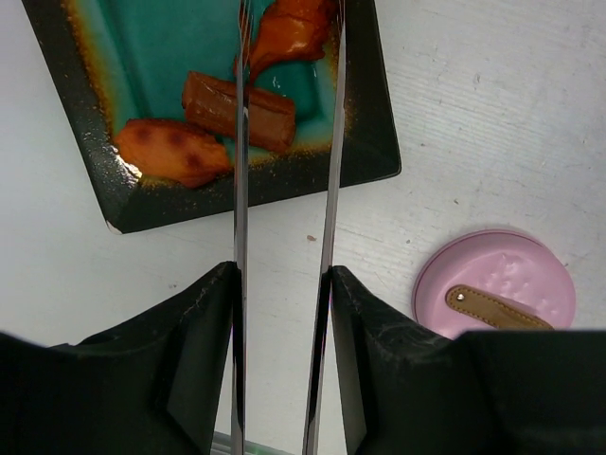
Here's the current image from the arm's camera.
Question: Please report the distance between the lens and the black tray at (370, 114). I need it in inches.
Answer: 9.0 in

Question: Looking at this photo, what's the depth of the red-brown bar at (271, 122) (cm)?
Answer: 23.4 cm

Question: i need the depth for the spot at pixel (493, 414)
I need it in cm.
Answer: 3.4 cm

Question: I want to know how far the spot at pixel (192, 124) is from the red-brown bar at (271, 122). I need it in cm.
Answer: 5.1 cm

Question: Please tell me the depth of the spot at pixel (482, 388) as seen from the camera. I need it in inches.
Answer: 1.4 in

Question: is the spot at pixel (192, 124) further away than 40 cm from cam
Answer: no

